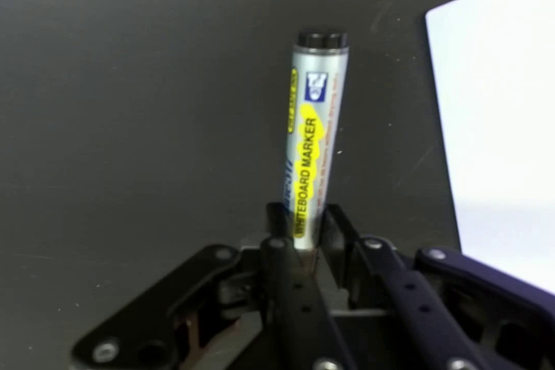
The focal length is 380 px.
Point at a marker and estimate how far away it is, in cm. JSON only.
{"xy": [321, 47], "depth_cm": 12.0}
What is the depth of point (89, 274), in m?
0.274
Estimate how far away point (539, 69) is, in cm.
17.3
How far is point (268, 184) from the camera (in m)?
0.220
